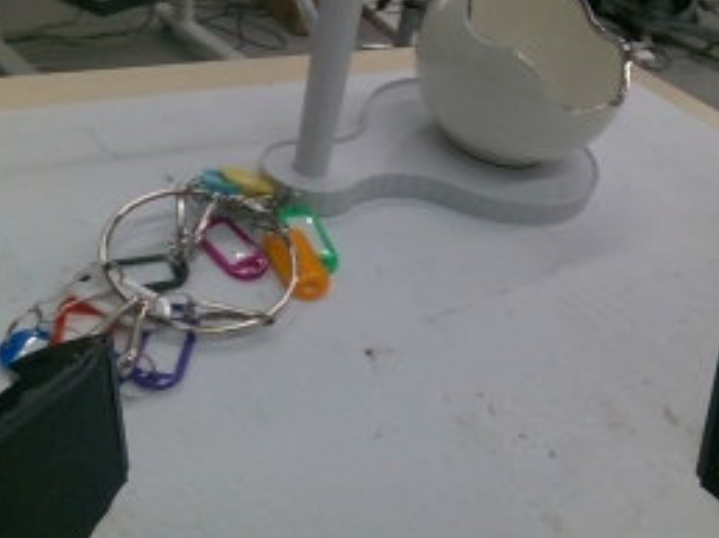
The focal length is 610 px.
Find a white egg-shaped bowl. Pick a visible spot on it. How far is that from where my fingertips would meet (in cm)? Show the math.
Where the fingertips would meet: pixel (406, 359), depth ~ 11.2 cm
White egg-shaped bowl: pixel (522, 62), depth ~ 32.4 cm
Forward = object depth - fingertip depth = 32.4 - 11.2 = 21.2 cm
Right of the fingertips ~ 8.3 cm
Down from the fingertips ~ -14.8 cm
Distance = sqrt(forward**2 + right**2 + down**2) = sqrt(21.2**2 + 8.3**2 + (-14.8)**2) = 27.2 cm
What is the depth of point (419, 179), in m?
0.363
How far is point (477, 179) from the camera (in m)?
0.374
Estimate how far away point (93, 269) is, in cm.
26.6
